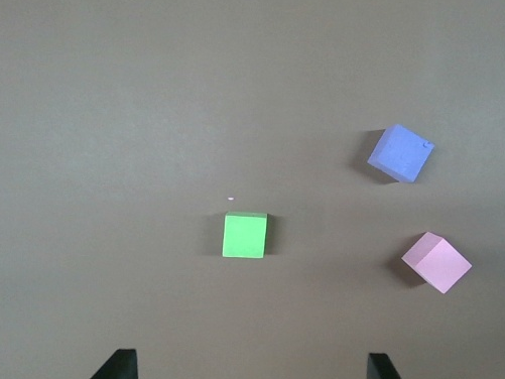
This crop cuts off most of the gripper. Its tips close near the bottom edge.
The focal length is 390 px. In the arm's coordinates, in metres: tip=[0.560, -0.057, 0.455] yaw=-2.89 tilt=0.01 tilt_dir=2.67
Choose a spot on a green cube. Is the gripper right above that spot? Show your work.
Green cube: pixel (245, 235)
Where the gripper would land: (268, 236)
Offset right in the image ≈ -0.031 m
Offset up in the image ≈ 0.010 m
Image right, in the arm's axes = (cos(yaw), sin(yaw)) = (cos(-2.89), sin(-2.89)) = (-0.969, -0.249)
Image up, in the arm's axes = (-sin(yaw), cos(yaw)) = (0.249, -0.969)
Move = offset right × image right + offset up × image up = -0.031 × (-0.969, -0.249) + 0.010 × (0.249, -0.969) = (0.033, -0.002) m
Target = tip + move = (0.560, -0.057) + (0.033, -0.002) = (0.593, -0.059) m
Length of the move = √(0.033² + (-0.002)²) = 0.033 m
Lined up (within 0.02 m)? 0.033 ≥ 0.02, so no
